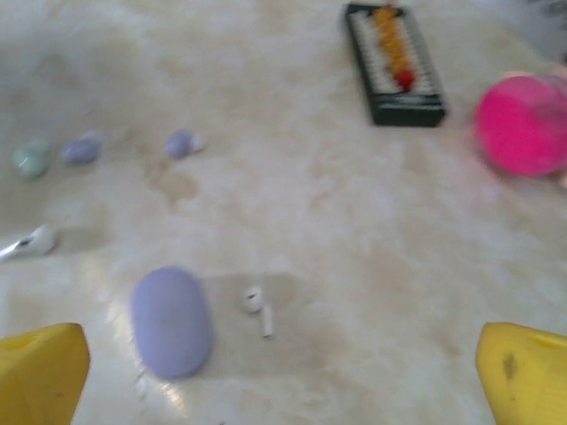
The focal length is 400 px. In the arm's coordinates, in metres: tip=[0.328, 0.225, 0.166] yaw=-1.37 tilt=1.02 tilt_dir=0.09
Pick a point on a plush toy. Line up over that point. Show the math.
Plush toy: pixel (539, 122)
Where the gripper would land: (233, 401)
Error right in the image ~ 0.216 m
Error up in the image ~ 0.184 m
Image right, in the arm's axes = (cos(yaw), sin(yaw)) = (cos(-1.37), sin(-1.37)) = (0.199, -0.980)
Image up, in the arm's axes = (-sin(yaw), cos(yaw)) = (0.980, 0.199)
Move = error right * image right + error up * image up = 0.216 * (0.199, -0.980) + 0.184 * (0.980, 0.199) = (0.223, -0.175) m
New position = tip + move = (0.328, 0.225) + (0.223, -0.175) = (0.551, 0.050) m
Length of the move = sqrt(0.223**2 + (-0.175)**2) = 0.283 m
Already lined up (within 0.02 m)? 0.283 >= 0.02, so no
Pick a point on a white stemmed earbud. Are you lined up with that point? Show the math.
White stemmed earbud: pixel (39, 243)
Where the gripper would land: (233, 401)
Error right in the image ~ -0.121 m
Error up in the image ~ 0.081 m
Image right, in the arm's axes = (cos(yaw), sin(yaw)) = (cos(-1.37), sin(-1.37)) = (0.199, -0.980)
Image up, in the arm's axes = (-sin(yaw), cos(yaw)) = (0.980, 0.199)
Move = error right * image right + error up * image up = -0.121 * (0.199, -0.980) + 0.081 * (0.980, 0.199) = (0.055, 0.135) m
New position = tip + move = (0.328, 0.225) + (0.055, 0.135) = (0.383, 0.360) m
Length of the move = sqrt(0.055**2 + 0.135**2) = 0.146 m
Lined up (within 0.02 m)? 0.146 >= 0.02, so no
